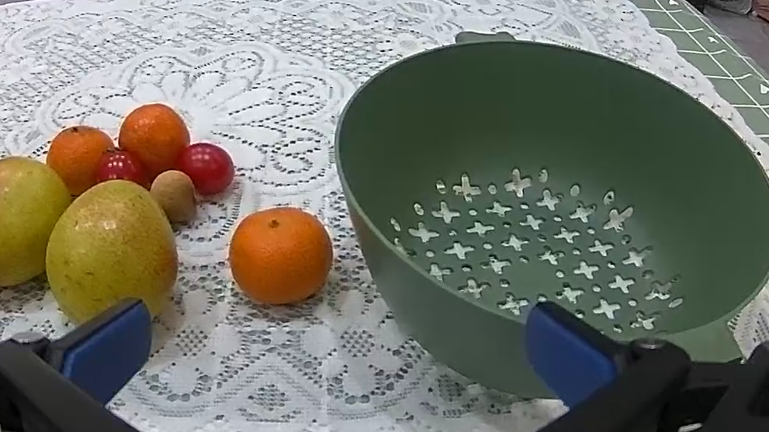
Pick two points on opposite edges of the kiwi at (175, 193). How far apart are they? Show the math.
True size ~ 3.1 cm
Endpoints: (160, 173), (193, 218)
Size in the image = sqrt((193 - 160)**2 + (218 - 173)**2) = 56 px
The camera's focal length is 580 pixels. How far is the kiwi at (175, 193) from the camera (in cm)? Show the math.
Distance = focal length * true size / size in the image = 580 * 3.1 / 56 = 32.1 cm
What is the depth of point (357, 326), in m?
0.261
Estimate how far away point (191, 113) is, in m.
0.405
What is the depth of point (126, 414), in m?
0.221
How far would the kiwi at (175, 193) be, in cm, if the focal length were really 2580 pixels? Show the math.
Distance = focal length * true size / size in the image = 2580 * 3.1 / 56 = 142.8 cm
